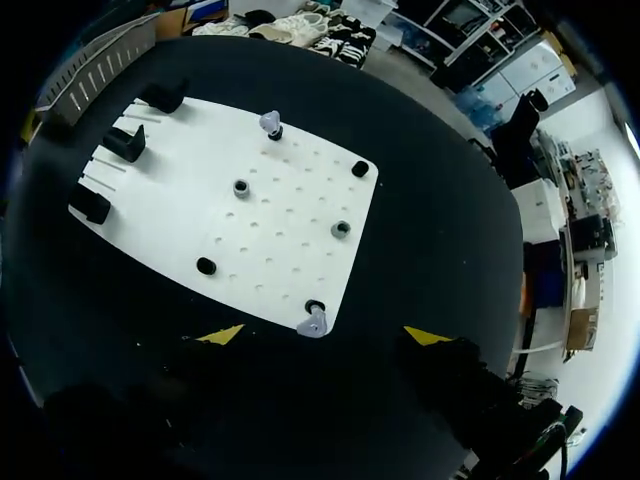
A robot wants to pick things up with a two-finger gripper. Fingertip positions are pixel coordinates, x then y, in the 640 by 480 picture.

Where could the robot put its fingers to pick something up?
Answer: [[289, 299], [330, 332]]

